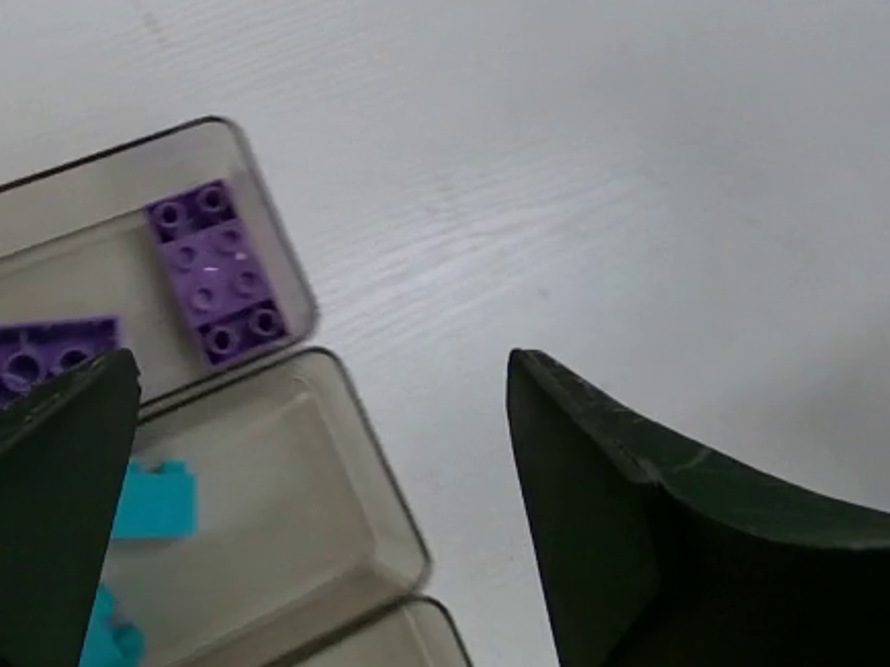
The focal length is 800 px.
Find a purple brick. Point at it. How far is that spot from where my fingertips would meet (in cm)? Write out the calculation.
Where the fingertips would meet: at (316, 366), depth ≈ 14.9 cm
Purple brick: at (211, 267), depth ≈ 28.2 cm
Ahead = object depth - fingertip depth = 28.2 - 14.9 = 13.3 cm
Right of the fingertips ≈ -4.2 cm
Down from the fingertips ≈ -2.1 cm
Total distance = √(ahead² + right² + down²) = √(13.3² + (-4.2)² + (-2.1)²) = 14.1 cm
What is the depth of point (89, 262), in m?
0.293
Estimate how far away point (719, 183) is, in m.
0.355
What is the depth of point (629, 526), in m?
0.087
